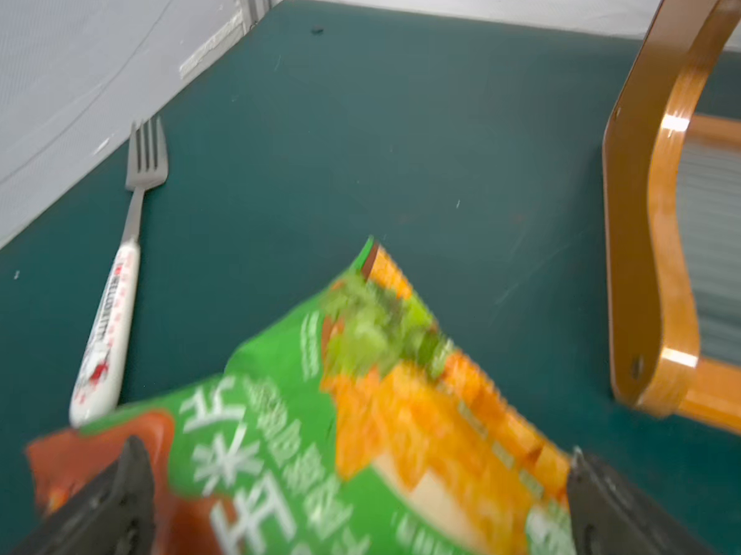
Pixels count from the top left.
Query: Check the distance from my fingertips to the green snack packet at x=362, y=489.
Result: 1.0 cm
